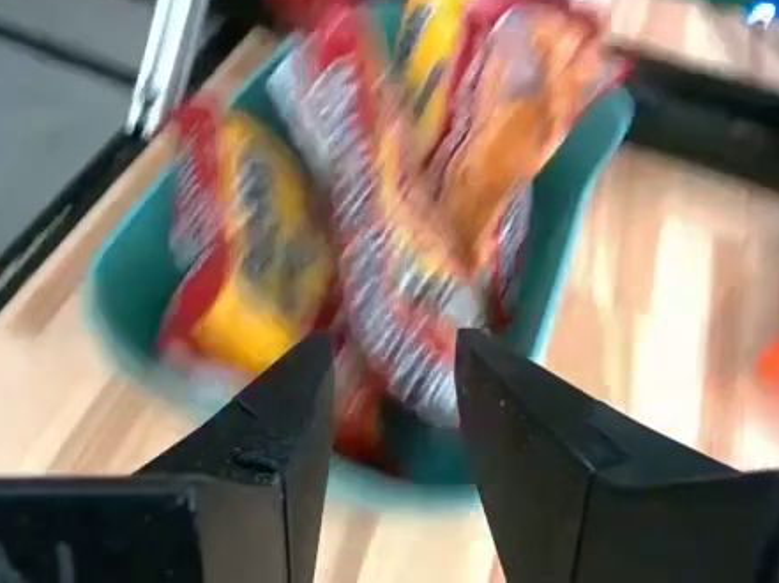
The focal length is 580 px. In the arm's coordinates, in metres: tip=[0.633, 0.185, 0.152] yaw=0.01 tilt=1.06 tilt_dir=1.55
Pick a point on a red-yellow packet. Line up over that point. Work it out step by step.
Red-yellow packet: pixel (248, 302)
Going straight down, the gripper lands at: (374, 543)
Error right in the image ≈ -0.040 m
Error up in the image ≈ 0.036 m
Image right, in the arm's axes = (cos(yaw), sin(yaw)) = (cos(0.01), sin(0.01)) = (1.000, 0.010)
Image up, in the arm's axes = (-sin(yaw), cos(yaw)) = (-0.010, 1.000)
Move = error right × image right + error up × image up = -0.040 × (1.000, 0.010) + 0.036 × (-0.010, 1.000) = (-0.040, 0.036) m
New position = tip + move = (0.633, 0.185) + (-0.040, 0.036) = (0.593, 0.221) m
Distance to move = √((-0.040)² + 0.036²) = 0.054 m
Lined up before moving (within 0.02 m)? 0.054 ≥ 0.02, so no
